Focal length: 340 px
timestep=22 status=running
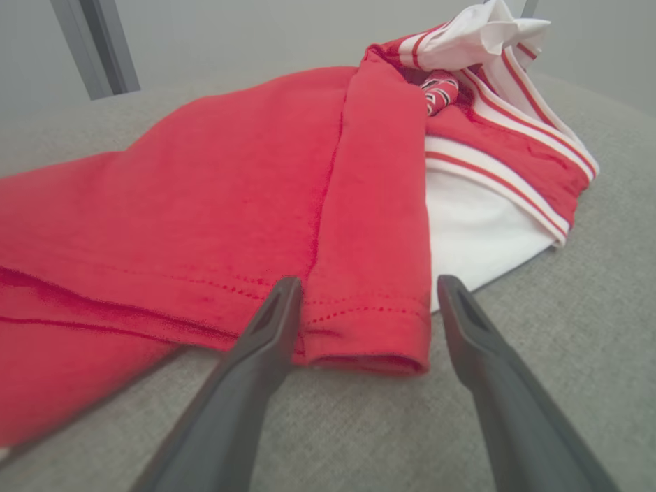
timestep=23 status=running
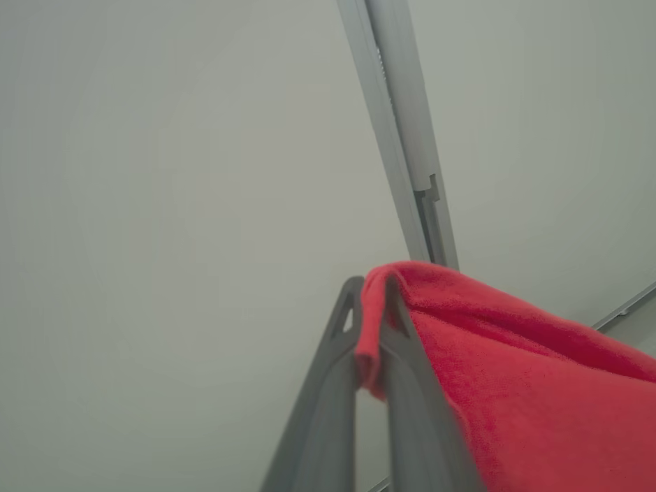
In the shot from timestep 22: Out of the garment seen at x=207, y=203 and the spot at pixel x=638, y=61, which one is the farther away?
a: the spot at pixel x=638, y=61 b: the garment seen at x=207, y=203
a
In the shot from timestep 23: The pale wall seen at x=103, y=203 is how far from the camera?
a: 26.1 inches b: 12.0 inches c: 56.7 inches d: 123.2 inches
b
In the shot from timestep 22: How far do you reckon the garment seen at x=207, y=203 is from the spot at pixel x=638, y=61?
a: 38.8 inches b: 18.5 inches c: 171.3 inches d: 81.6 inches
a
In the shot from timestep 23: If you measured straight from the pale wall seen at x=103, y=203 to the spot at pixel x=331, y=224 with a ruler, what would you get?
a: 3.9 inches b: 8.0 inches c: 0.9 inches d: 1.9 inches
b
